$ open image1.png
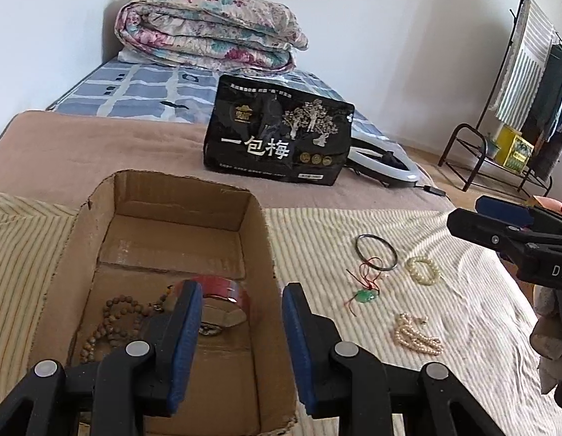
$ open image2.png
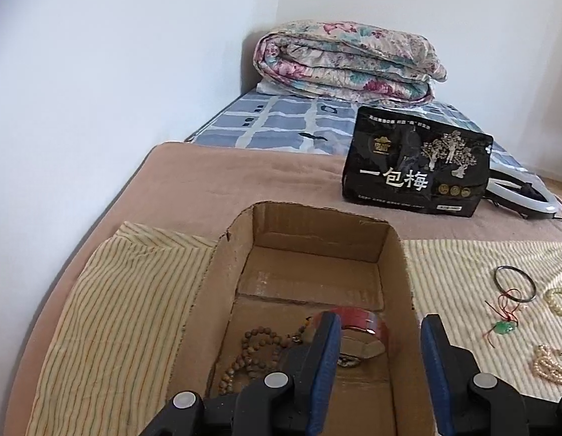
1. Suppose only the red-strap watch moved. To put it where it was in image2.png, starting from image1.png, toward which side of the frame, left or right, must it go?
right
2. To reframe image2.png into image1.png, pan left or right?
right
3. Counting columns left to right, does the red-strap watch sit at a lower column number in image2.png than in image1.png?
no
